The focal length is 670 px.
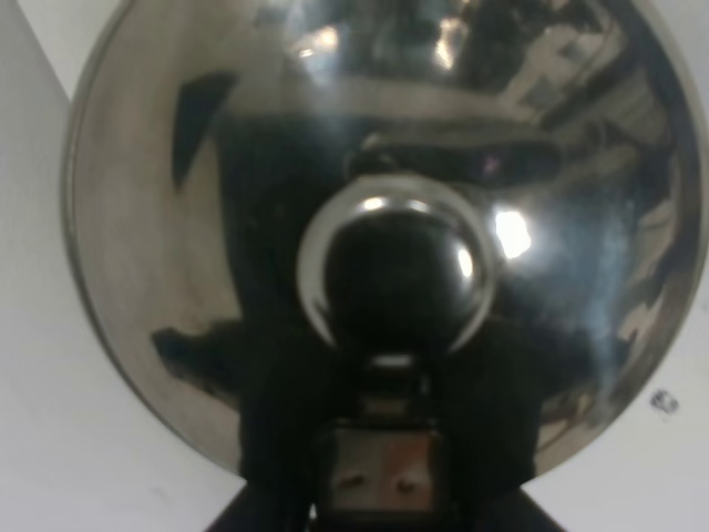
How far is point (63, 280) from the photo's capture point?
30.5 centimetres

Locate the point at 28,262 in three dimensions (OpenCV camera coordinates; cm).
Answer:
(-14.1, -0.1, 29.5)

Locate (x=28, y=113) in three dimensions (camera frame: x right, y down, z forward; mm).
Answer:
(-136, -63, 286)

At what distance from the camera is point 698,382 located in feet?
0.699

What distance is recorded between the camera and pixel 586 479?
0.260 meters

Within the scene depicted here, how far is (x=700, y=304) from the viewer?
0.193 metres

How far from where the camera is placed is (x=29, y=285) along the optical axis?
29.8 cm

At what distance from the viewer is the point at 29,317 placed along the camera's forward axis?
0.301 m

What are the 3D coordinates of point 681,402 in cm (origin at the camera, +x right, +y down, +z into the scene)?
(10.7, 4.5, 22.1)

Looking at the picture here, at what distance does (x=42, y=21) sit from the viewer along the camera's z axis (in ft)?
0.830

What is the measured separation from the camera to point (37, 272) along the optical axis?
29.8 cm

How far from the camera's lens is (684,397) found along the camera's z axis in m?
0.219
